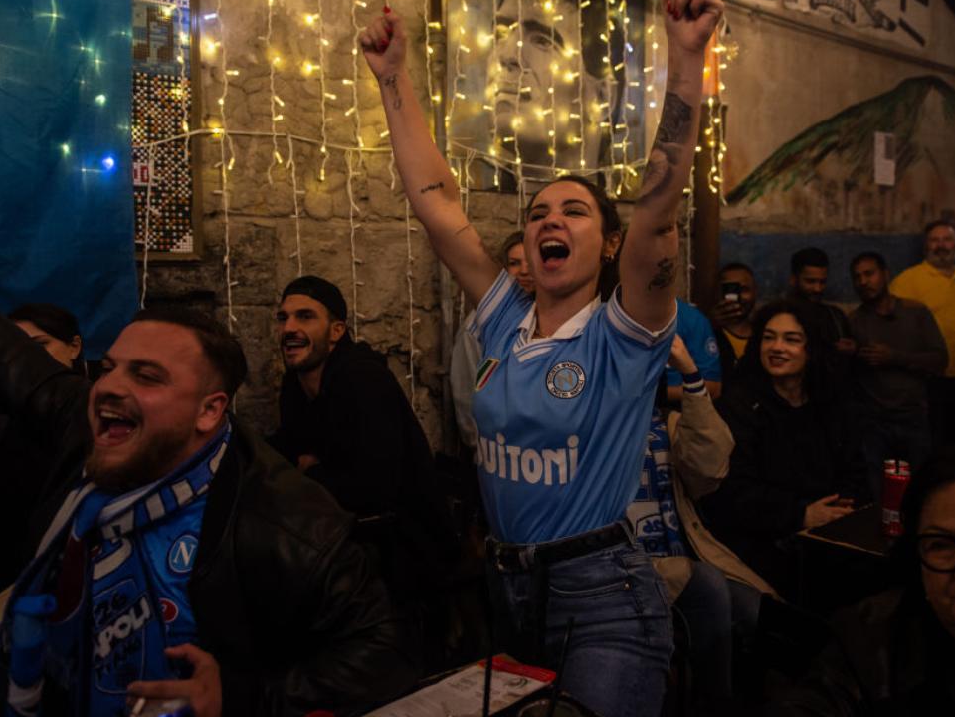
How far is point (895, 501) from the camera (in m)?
3.096
